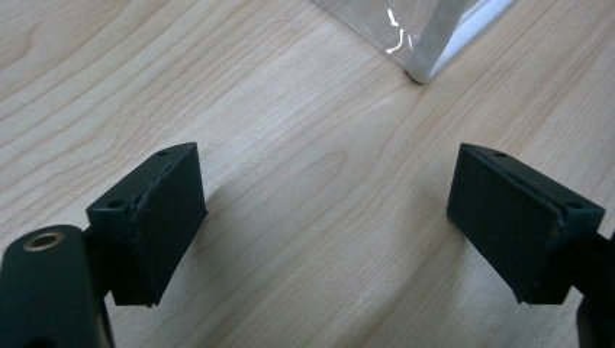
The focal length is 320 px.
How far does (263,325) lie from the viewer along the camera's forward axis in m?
0.09

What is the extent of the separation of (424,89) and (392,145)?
30 mm

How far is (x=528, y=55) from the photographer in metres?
0.13

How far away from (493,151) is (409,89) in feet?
0.16

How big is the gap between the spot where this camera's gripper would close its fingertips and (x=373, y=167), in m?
0.02

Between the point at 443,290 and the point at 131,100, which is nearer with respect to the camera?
the point at 443,290

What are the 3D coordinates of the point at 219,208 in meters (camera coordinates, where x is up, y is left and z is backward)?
(-0.011, 0.029, -0.103)

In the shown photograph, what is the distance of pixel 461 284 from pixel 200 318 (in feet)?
0.26

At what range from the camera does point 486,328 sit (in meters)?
0.09

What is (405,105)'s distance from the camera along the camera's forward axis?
0.12 meters

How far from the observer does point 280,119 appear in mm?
116

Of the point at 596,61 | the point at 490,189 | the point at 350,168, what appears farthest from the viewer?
the point at 596,61

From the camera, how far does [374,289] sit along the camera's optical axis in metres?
0.09

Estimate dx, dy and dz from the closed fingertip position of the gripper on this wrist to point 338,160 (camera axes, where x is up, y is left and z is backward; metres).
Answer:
(0.000, -0.006, -0.003)

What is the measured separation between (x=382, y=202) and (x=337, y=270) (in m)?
0.03

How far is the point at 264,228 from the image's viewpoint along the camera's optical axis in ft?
0.33

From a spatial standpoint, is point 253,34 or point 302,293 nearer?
point 302,293

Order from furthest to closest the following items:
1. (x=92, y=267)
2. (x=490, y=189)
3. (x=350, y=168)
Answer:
(x=350, y=168) → (x=490, y=189) → (x=92, y=267)

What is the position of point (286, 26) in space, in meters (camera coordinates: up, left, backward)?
(0.063, 0.009, -0.135)

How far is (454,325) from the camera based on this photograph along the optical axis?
9.1 centimetres

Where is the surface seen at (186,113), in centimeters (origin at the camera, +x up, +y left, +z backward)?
(2.2, 4.5, -11.7)

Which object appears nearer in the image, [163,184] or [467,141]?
[163,184]

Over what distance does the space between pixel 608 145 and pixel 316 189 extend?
11.0 centimetres

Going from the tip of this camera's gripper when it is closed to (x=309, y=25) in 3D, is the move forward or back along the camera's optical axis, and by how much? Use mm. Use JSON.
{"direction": "forward", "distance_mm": 27}

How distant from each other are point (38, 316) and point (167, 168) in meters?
0.04

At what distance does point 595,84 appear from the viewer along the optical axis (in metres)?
0.13

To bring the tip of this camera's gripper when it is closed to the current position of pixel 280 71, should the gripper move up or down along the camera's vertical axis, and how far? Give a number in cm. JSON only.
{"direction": "up", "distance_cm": 3.6}
